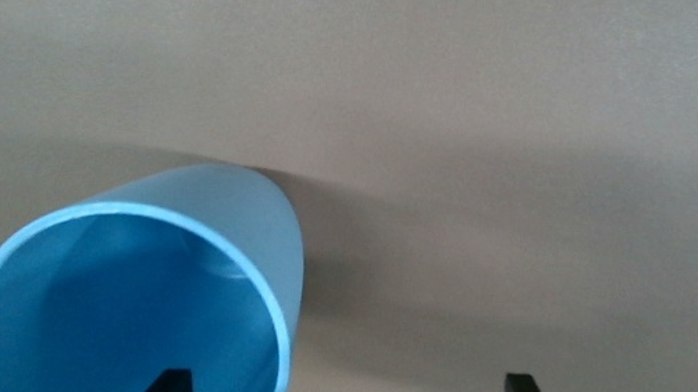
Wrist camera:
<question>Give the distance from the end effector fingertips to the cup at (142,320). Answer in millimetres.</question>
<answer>Estimated at 82 mm.</answer>
